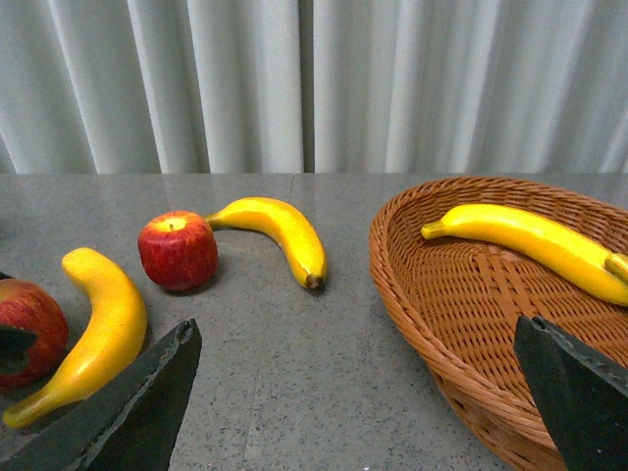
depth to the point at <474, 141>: 631mm
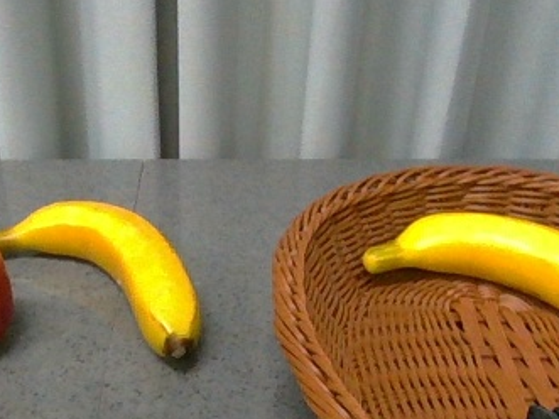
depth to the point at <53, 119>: 638mm
